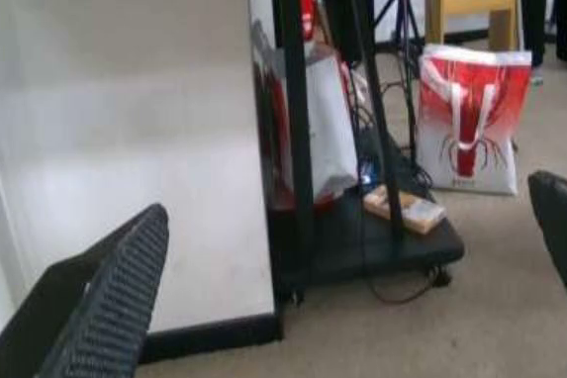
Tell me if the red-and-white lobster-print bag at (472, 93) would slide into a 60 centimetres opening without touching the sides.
yes
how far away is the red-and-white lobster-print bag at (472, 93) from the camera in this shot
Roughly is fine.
134 centimetres
